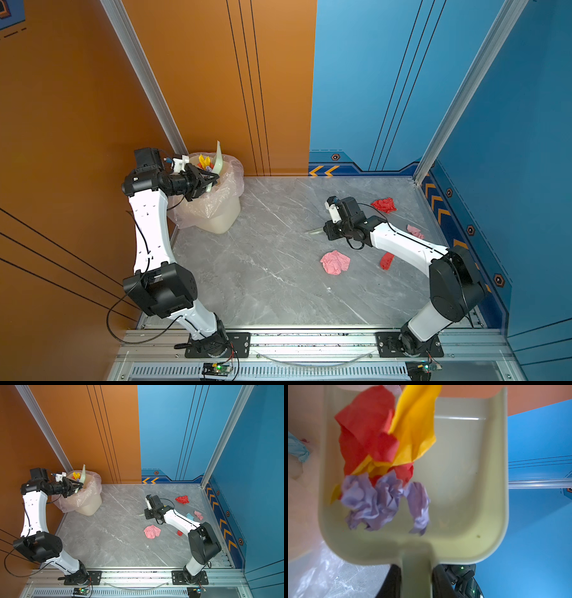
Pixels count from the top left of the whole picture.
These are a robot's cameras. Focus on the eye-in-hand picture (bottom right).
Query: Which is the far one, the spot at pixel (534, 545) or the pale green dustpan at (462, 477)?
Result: The spot at pixel (534, 545)
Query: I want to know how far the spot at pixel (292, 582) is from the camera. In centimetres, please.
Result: 24.3 cm
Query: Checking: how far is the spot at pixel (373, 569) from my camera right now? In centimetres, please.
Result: 44.2 cm
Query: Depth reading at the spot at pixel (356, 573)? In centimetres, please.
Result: 37.9 cm
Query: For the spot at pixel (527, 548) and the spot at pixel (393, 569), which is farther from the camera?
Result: The spot at pixel (527, 548)
